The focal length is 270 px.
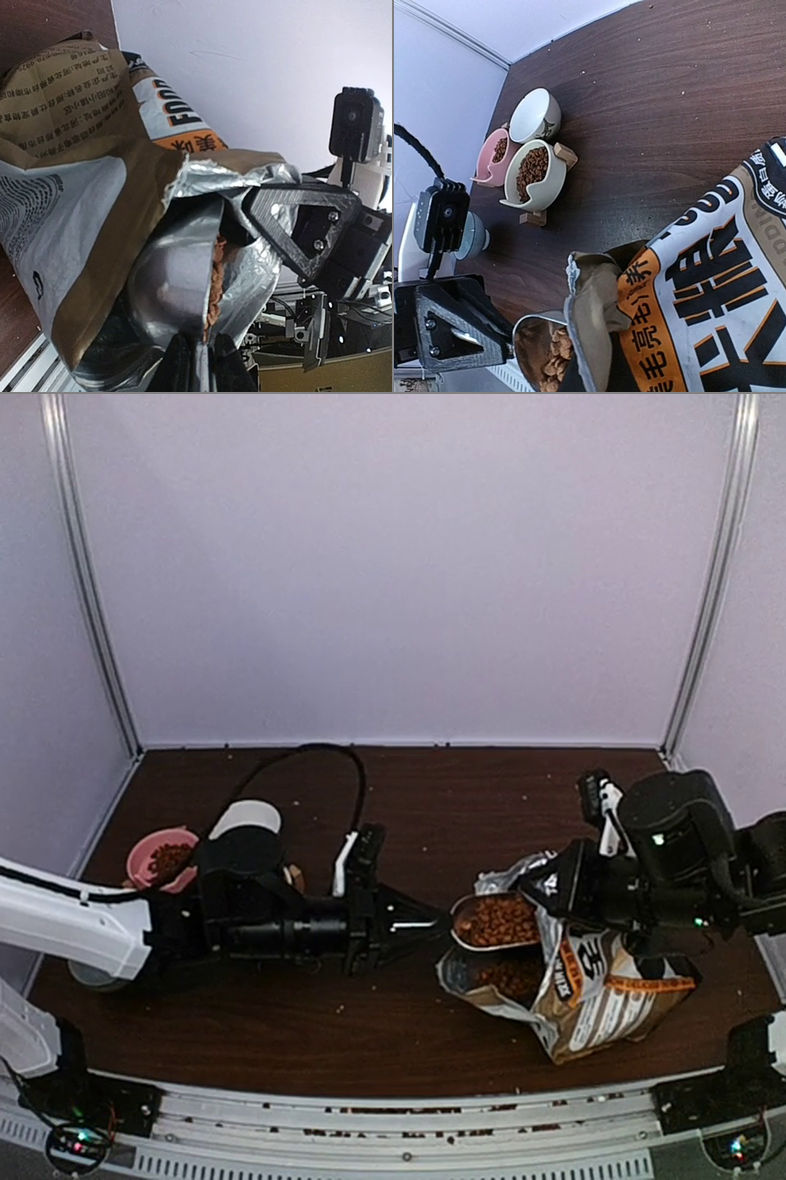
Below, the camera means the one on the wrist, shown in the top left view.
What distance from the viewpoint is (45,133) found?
0.16m

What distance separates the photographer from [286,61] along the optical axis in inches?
21.68

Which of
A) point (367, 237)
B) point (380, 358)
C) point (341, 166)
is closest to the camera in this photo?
point (367, 237)

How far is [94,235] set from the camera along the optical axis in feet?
0.36

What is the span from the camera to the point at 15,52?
25.8cm

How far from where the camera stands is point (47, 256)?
11.6cm

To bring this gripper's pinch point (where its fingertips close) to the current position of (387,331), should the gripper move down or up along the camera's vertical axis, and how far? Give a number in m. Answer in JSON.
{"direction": "down", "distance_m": 2.082}

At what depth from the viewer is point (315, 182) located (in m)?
0.17

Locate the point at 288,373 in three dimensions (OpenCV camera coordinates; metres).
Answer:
(0.926, 1.785, 2.268)

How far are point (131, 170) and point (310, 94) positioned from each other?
0.58 meters

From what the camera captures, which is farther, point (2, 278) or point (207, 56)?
point (207, 56)

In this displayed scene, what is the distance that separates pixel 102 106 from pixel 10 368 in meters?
0.26

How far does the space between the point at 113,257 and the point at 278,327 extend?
128.9 cm

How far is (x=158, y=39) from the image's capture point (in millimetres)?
584

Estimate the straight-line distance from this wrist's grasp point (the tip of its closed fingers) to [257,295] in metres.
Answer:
0.09

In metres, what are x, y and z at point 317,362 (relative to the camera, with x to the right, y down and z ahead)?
(0.297, 0.405, 0.543)

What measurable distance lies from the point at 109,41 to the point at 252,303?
0.56m

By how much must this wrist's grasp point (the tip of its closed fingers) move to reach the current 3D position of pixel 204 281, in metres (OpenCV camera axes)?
(0.001, -0.027, -0.002)

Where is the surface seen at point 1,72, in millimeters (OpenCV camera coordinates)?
(-221, -142, 238)

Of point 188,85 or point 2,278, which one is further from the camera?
point 188,85

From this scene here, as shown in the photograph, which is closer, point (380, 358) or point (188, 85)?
point (188, 85)

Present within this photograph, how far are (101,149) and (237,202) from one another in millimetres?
73

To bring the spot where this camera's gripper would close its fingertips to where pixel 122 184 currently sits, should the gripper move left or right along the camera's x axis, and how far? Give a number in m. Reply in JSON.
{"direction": "left", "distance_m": 0.033}

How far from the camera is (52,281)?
11.0cm

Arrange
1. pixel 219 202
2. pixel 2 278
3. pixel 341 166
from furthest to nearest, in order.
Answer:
pixel 2 278 > pixel 341 166 > pixel 219 202

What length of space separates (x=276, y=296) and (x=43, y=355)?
0.61 m

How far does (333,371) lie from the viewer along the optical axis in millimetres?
2112
